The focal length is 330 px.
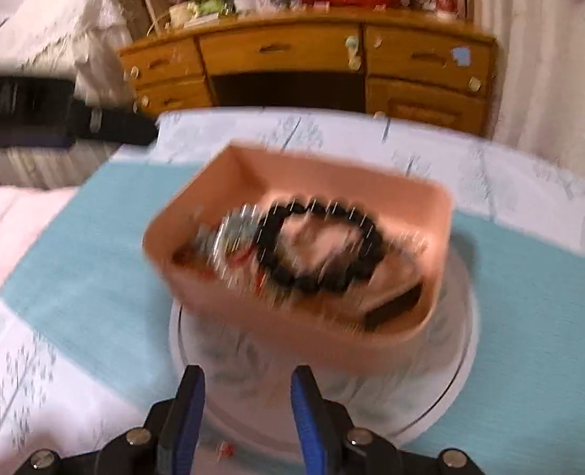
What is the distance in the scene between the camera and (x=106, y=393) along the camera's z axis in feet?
0.54

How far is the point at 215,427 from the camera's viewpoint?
14.8 cm

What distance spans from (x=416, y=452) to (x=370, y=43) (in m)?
0.86

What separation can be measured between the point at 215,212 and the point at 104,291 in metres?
0.11

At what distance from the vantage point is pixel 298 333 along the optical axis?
15.3 cm

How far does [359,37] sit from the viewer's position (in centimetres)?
72.2

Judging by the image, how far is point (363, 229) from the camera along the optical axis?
0.661 ft

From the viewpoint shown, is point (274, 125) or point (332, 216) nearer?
point (332, 216)

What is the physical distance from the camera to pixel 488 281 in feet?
0.65

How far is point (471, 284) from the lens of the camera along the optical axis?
19.7 cm

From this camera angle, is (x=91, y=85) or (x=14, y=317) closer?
(x=14, y=317)

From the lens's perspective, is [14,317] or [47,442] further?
[14,317]

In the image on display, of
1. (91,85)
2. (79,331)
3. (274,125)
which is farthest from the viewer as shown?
(91,85)

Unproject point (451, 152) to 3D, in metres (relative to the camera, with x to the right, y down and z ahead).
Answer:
(0.169, -0.094, 0.308)

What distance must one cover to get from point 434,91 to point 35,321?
93.5 centimetres

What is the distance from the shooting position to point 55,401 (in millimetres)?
159

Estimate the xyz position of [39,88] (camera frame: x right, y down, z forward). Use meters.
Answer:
(-0.067, -0.046, 0.064)

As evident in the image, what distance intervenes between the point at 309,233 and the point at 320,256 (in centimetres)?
2.3

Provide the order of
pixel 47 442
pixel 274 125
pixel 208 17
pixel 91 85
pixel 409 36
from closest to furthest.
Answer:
pixel 47 442 → pixel 274 125 → pixel 409 36 → pixel 208 17 → pixel 91 85

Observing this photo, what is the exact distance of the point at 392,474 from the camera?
57 mm

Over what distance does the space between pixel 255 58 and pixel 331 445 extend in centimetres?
97.8

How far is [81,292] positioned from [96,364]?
0.249ft

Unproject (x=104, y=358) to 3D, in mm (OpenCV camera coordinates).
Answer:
(-127, 79, 183)
